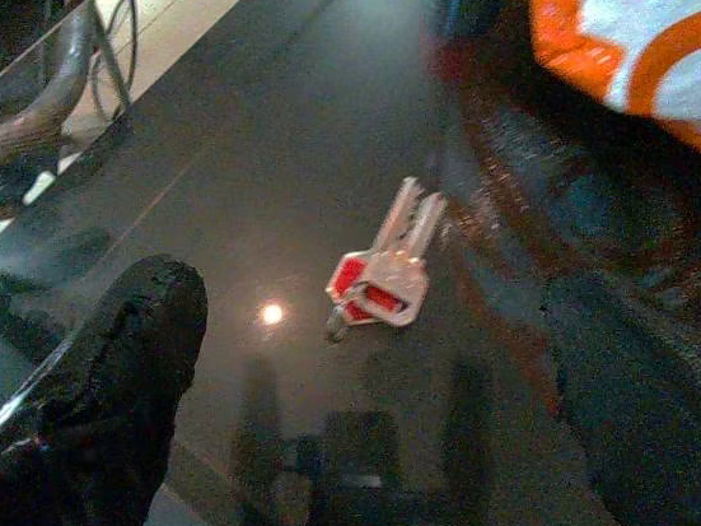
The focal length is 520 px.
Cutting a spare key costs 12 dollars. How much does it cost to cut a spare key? 12 dollars
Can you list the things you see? Keys, a dark shiny surface, gripper fingers, an orange and white item, a cable
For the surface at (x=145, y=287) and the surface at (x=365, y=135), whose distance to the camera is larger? The surface at (x=365, y=135)
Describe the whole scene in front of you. I'm looking down at a dark, glossy surface that reflects a bright light. Two keys with red on their heads lie near the middle, with my dark gripper fingers on either side. An orange and white item is at the top right, and a cable is visible at the top left.
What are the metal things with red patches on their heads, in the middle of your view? A pair of keys
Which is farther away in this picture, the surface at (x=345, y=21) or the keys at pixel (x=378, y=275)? The surface at (x=345, y=21)
